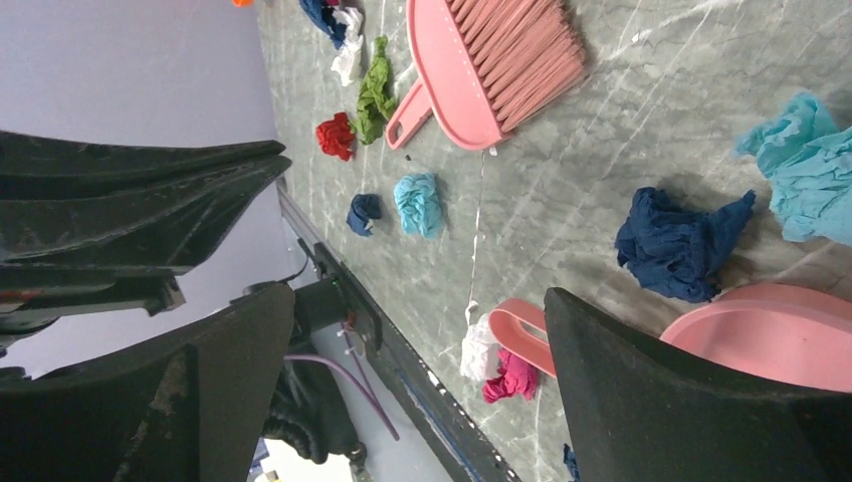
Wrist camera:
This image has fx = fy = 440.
Counting only the direction the gripper points, the red scrap at (336, 136) is ahead of the jaw tips by 10.5 in.
Laterally, the red scrap at (336, 136) lies away from the gripper tips by 3.6 in left.
The depth of the pink dustpan at (773, 331) is 6.2 in.
From the end effector fingertips to the pink hand brush at (498, 52) it is 5.7 in.
